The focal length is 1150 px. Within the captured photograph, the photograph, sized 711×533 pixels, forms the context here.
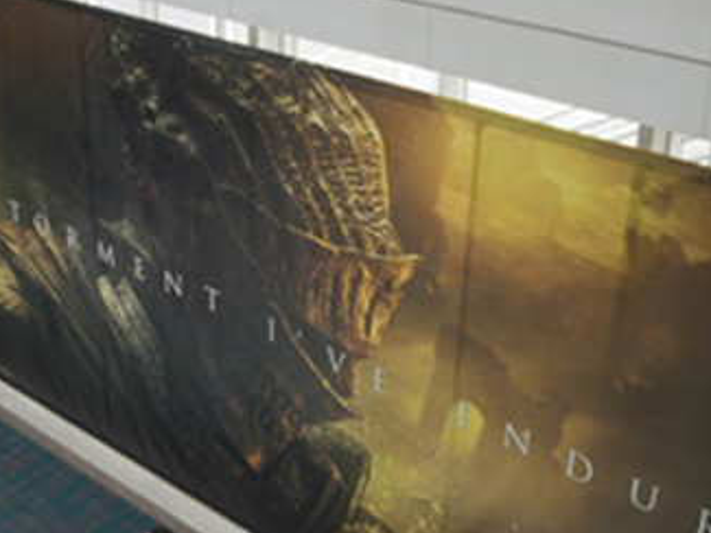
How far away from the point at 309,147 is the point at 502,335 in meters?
1.71

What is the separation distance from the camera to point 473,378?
7066 mm

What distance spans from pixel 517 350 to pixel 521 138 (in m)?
1.29

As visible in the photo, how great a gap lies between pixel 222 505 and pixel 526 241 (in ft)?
13.1

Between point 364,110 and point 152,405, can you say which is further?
point 152,405

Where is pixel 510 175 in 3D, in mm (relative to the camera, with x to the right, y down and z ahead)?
(856, -505, 6394)

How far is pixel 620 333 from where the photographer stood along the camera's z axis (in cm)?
628

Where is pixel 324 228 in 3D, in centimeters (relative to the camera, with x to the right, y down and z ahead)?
(-20, -25, 741)

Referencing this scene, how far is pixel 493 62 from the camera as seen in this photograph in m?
6.01

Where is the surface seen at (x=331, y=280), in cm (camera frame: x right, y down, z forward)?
(-16, 9, 752)

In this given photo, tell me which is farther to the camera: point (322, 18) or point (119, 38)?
point (119, 38)

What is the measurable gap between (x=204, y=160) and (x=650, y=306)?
3358 mm

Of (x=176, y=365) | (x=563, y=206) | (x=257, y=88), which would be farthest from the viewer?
(x=176, y=365)

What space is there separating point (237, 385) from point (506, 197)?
9.83 feet

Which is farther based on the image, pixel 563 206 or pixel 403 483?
pixel 403 483

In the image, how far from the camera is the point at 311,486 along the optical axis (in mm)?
8402

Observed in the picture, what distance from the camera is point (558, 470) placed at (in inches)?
269

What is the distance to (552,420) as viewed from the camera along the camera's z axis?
6.76 m

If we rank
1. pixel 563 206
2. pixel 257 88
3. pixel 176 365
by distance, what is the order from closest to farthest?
pixel 563 206 → pixel 257 88 → pixel 176 365

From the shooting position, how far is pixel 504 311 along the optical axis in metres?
6.75

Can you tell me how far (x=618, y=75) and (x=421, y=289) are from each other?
2.04m

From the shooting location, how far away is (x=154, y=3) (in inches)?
312

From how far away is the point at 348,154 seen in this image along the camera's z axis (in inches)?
280
